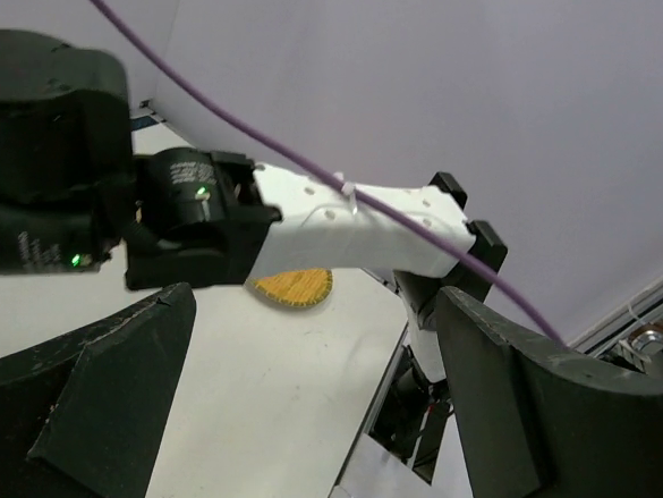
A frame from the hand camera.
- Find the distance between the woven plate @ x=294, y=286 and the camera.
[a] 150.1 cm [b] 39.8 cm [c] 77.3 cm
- c
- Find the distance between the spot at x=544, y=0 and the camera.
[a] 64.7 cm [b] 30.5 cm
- a
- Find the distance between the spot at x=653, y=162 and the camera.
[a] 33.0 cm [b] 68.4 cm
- b
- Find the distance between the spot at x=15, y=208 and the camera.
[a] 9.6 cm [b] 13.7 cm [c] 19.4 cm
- c
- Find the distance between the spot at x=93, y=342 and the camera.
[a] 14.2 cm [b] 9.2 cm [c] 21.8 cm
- b
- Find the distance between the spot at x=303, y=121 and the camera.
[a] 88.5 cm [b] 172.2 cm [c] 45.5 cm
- a
